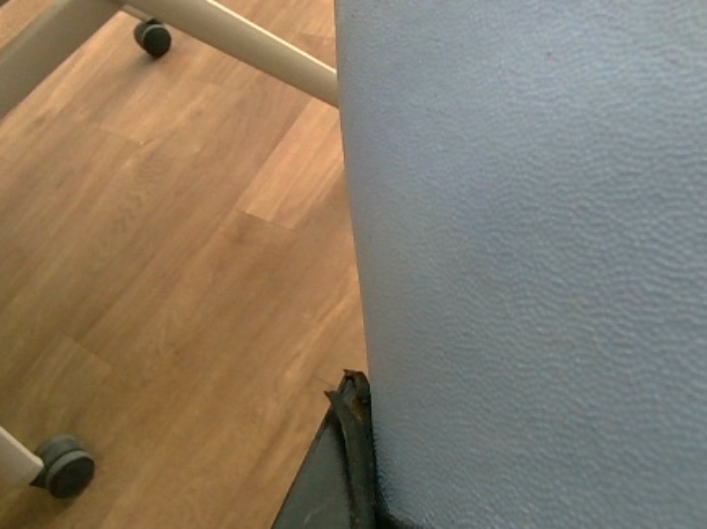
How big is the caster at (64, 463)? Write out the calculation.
Actual size ≈ 6.5 cm
Endpoints: (61, 498), (68, 437)
Apparent size = √((68 - 61)² + (498 - 437)²) = 61 px
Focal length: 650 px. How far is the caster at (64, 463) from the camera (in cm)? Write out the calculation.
Distance from the camera = focal length · actual size / apparent size = 650 · 6.5 / 61 = 69.3 cm
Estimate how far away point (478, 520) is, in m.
0.066
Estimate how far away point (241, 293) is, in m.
0.770
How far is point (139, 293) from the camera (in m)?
0.824
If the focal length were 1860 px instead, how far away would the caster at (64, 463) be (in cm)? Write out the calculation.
Distance from the camera = focal length · actual size / apparent size = 1860 · 6.5 / 61 = 198.2 cm
